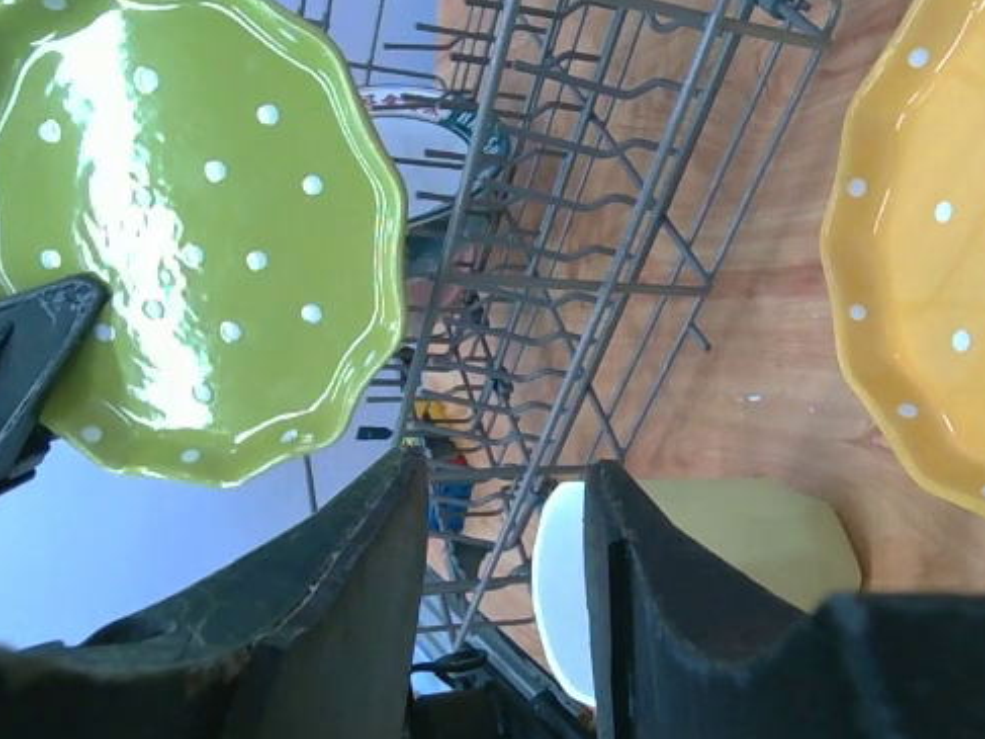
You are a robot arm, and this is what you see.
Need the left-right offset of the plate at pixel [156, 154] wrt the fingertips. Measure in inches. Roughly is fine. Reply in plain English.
The arm's lateral step to align the jaws with the plate at pixel [156, 154] is 5 inches to the left.

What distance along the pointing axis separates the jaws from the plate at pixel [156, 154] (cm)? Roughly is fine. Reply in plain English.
The along-axis distance from the fingertips to the plate at pixel [156, 154] works out to 18 centimeters.

